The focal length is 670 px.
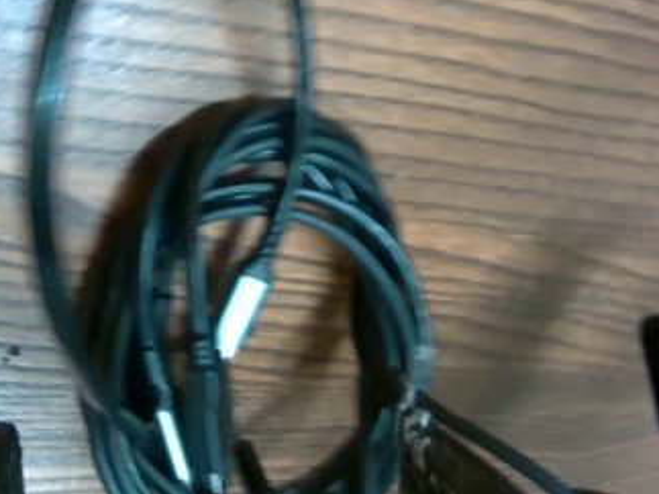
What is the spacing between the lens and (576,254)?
27.5cm

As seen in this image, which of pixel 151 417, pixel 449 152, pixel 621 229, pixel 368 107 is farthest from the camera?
pixel 621 229

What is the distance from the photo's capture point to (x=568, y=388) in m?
0.302

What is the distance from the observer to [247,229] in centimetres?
18.3

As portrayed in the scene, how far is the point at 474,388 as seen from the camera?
264 millimetres

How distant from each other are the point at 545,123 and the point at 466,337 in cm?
8.0

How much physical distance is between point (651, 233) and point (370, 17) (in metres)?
0.178

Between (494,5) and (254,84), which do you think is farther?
(494,5)

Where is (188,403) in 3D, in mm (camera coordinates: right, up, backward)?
(-37, -41, -171)

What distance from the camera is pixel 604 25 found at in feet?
0.802

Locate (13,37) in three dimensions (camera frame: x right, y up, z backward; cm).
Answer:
(-6.8, 4.5, -13.3)

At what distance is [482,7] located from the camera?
20.9cm

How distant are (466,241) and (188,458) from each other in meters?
0.120

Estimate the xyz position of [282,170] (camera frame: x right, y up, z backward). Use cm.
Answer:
(-1.3, 2.1, -18.0)

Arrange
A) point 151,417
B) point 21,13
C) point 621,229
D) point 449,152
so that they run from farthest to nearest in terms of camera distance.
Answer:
point 621,229, point 449,152, point 151,417, point 21,13

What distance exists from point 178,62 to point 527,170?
13.7cm

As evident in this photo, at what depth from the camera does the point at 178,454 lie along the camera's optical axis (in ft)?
0.541

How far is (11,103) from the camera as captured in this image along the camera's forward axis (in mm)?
137

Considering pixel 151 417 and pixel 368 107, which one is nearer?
pixel 151 417

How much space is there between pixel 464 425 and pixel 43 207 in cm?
17.5

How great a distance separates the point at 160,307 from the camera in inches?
6.42

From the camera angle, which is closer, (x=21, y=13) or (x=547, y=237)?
(x=21, y=13)

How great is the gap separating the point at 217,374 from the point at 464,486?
0.106 m
